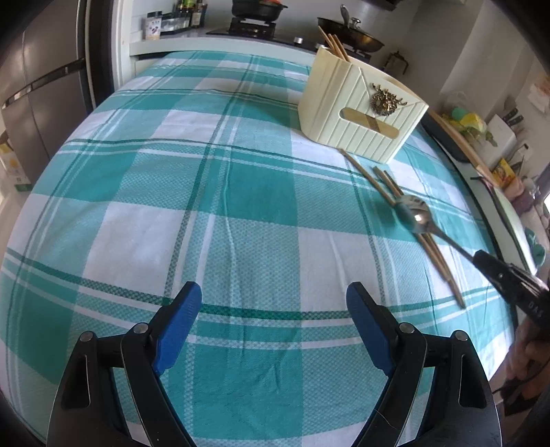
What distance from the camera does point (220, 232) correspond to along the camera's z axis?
167mm

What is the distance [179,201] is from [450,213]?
42.8 cm

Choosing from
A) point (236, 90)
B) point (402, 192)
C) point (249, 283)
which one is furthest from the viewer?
point (236, 90)

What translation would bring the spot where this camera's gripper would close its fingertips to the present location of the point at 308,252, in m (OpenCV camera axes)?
(0.030, -0.014, 0.046)

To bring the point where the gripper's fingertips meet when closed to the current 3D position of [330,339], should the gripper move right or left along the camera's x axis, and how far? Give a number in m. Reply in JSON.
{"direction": "right", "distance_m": 0.042}

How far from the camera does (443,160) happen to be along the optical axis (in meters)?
0.438

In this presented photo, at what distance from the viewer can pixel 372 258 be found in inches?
7.44

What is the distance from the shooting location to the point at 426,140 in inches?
18.78

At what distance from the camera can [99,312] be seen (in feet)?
0.345

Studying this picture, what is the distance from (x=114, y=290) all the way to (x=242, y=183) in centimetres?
14.8

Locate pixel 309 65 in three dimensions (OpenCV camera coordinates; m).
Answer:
(0.119, -0.527, 0.537)

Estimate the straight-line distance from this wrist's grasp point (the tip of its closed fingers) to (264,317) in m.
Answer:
0.030

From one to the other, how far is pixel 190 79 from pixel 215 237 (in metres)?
0.368

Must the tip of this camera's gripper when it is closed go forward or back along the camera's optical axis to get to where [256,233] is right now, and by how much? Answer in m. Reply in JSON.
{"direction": "forward", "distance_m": 0.044}

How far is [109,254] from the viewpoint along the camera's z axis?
13.0cm

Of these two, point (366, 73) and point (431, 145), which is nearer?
point (366, 73)

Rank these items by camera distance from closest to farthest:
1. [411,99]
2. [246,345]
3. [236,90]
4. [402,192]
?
1. [246,345]
2. [411,99]
3. [402,192]
4. [236,90]

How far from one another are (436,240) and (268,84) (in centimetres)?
42.2

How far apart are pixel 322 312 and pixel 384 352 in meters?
0.088

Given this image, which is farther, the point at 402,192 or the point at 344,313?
the point at 402,192

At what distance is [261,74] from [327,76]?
0.930 feet

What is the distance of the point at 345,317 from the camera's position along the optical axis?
15.1 cm

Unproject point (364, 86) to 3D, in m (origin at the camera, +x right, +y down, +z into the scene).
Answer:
(0.108, -0.167, 0.194)

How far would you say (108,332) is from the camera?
10.0 cm

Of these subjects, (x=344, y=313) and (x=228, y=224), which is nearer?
(x=344, y=313)

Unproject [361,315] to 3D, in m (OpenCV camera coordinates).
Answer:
(0.043, 0.043, 0.091)

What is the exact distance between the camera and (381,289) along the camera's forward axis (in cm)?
17.2
